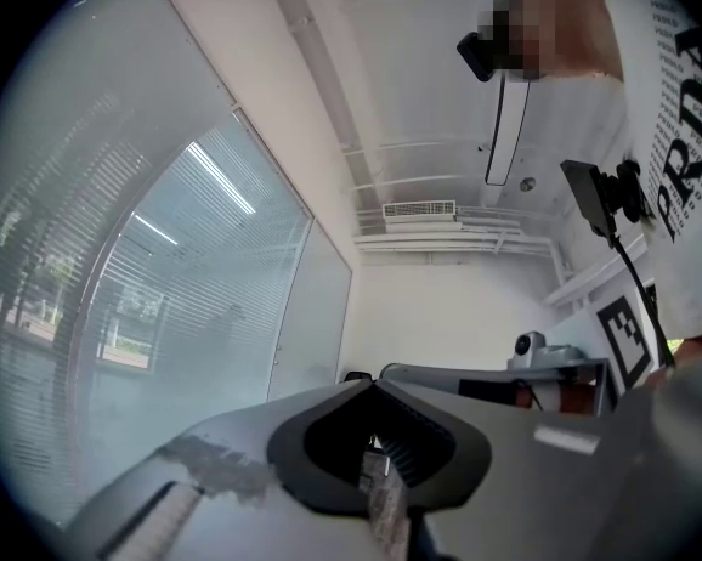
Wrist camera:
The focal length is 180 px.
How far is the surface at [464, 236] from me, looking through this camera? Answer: 2.10 metres.
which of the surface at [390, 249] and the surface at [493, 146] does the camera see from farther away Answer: The surface at [390, 249].
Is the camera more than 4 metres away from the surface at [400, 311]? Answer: Nope.
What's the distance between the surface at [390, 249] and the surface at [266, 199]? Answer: 1.80 metres.
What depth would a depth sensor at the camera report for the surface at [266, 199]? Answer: 1.14 metres.
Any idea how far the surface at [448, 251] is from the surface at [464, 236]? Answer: 0.56 metres.
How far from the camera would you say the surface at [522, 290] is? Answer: 2.05 metres.
